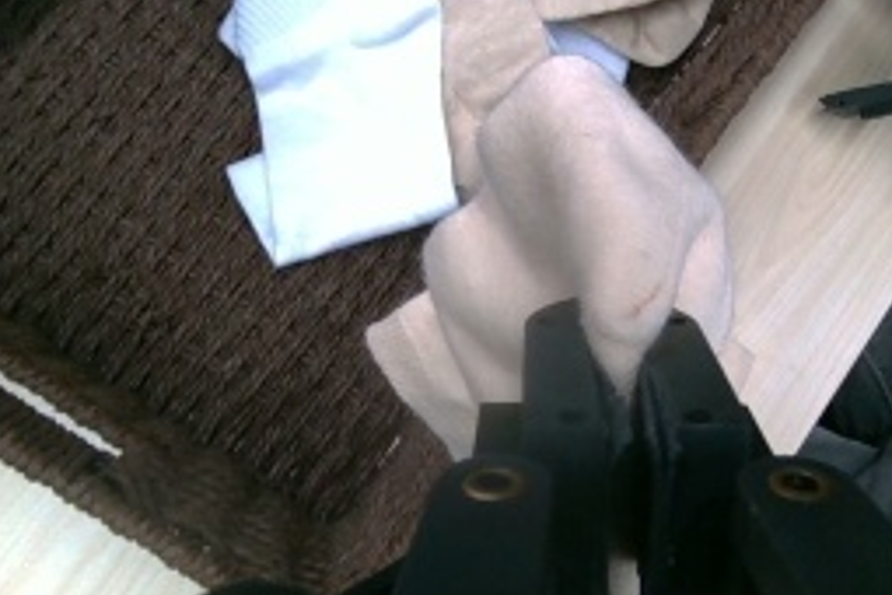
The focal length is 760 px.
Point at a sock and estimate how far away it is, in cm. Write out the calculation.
Location: (334, 26)
Opposite edges: (252, 81), (440, 64)
Size in the image = √((440 - 252)² + (81 - 64)²) = 189 px
True size ≈ 8.0 cm
Distance = focal length · true size / size in the image = 760 · 8.0 / 189 = 32.2 cm
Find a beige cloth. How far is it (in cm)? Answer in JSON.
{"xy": [589, 222], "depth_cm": 11.0}
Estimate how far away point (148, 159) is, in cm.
32.3
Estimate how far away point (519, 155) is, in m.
0.125
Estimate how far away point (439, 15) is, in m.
0.333
